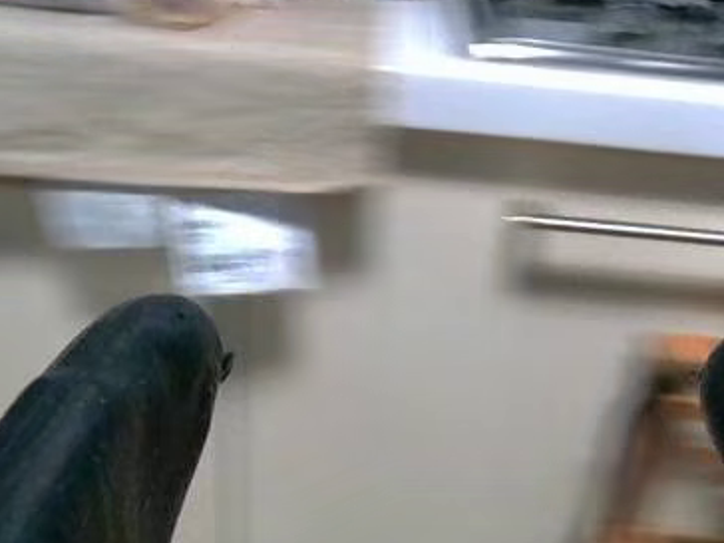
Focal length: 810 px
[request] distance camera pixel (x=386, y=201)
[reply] Around 0.54 metres
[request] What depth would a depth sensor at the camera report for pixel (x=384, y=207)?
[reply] Around 0.54 metres
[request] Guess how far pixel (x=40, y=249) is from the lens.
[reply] Around 0.57 metres
